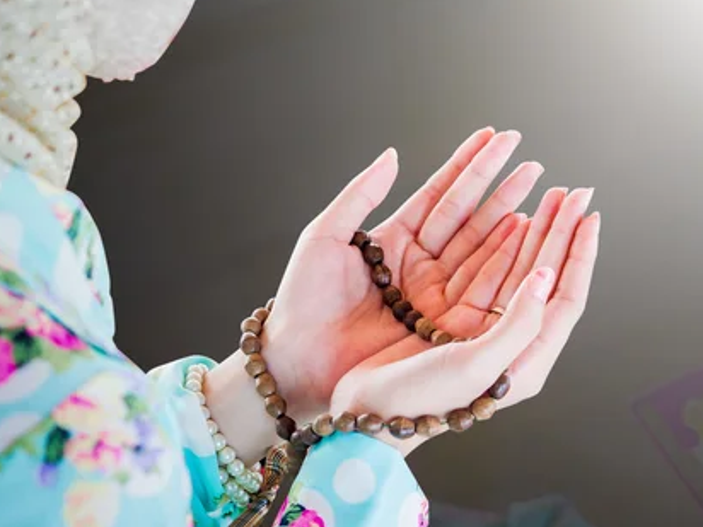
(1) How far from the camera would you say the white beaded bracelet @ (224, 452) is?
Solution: It's roughly 24.3 inches from the lens.
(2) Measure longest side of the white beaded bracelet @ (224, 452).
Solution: About 2.5 inches.
